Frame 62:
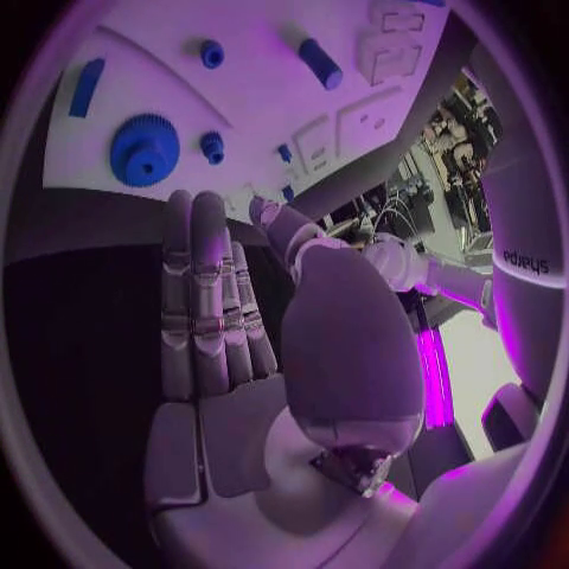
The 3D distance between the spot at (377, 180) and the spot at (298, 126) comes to 51.5cm.
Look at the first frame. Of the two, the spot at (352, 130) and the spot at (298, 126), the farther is the spot at (352, 130).
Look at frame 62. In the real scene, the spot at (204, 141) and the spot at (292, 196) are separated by 20.3cm, point to point.
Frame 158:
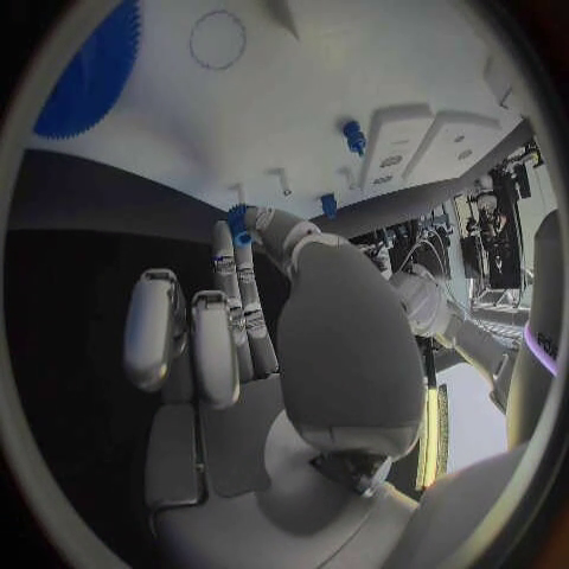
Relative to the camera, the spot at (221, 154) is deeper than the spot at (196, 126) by 2.9cm.
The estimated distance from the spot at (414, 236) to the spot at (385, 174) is 63.4cm.
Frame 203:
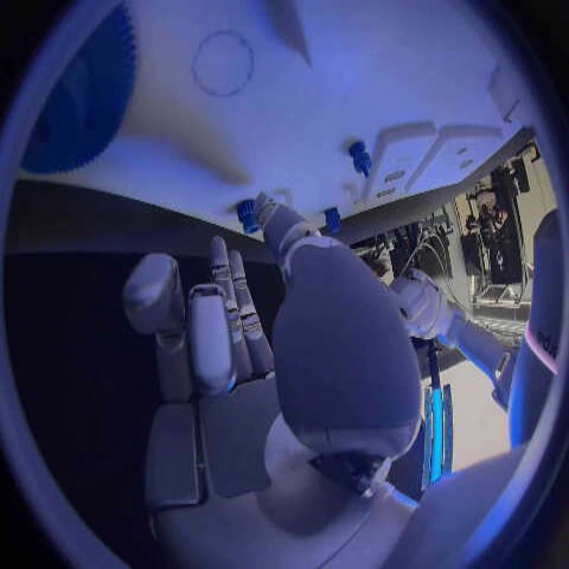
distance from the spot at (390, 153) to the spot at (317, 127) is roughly 7.3cm
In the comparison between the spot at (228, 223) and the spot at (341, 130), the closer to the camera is the spot at (341, 130).
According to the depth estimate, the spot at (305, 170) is 11.8cm from the camera.
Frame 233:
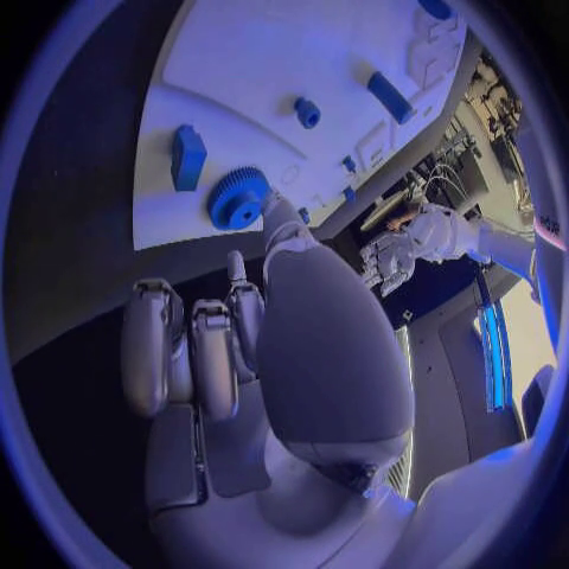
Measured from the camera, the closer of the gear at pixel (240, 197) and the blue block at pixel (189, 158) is the blue block.
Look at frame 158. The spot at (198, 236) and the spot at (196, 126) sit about 18.2cm from each other.
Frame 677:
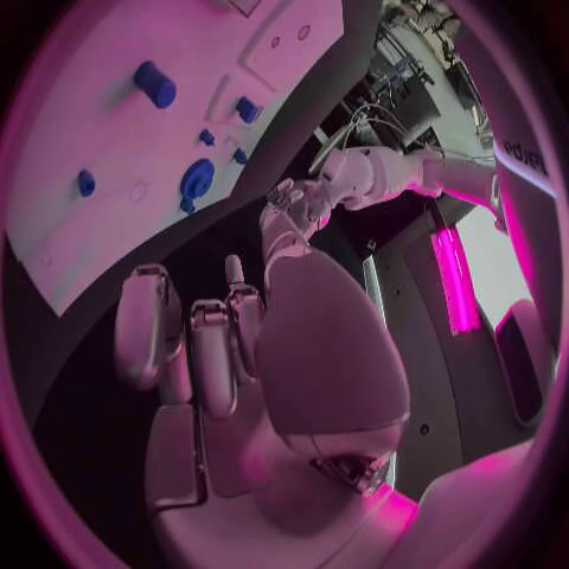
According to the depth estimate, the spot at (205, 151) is 18.7cm from the camera.
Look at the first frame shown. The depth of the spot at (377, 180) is 49.9cm.
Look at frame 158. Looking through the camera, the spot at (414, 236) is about 56.1cm away.
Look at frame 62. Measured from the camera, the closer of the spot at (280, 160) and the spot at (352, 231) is the spot at (280, 160).
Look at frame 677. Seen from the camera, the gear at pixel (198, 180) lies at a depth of 20.6cm.
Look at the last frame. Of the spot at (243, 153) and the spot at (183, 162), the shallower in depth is the spot at (183, 162).
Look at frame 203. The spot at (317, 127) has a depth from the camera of 7.9cm.
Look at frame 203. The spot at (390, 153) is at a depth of 9.7cm.
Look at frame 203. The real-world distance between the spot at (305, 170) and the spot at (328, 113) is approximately 4.9cm.
